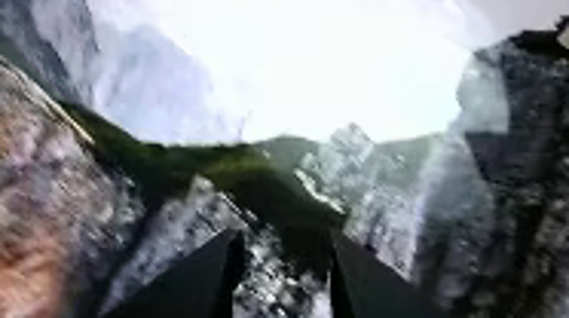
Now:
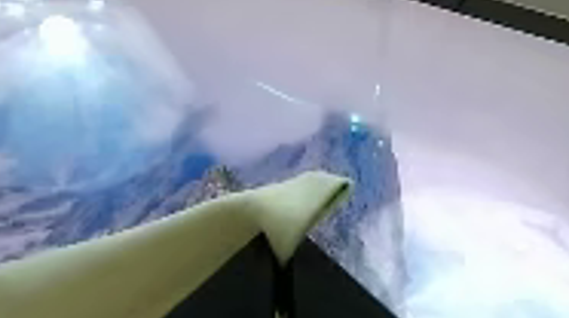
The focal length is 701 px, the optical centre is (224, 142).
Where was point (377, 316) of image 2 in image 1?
on the gripper
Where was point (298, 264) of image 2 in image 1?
on the gripper
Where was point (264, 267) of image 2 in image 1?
on the gripper
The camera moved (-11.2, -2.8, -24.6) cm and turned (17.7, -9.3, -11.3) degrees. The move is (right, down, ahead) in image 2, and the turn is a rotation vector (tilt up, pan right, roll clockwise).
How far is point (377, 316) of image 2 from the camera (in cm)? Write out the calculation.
Match in image 1: it moves with the camera, so can't triangulate
Estimated depth ≈ 11.9 cm
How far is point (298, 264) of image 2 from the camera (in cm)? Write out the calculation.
Match in image 1: it moves with the camera, so can't triangulate
Estimated depth ≈ 14.3 cm
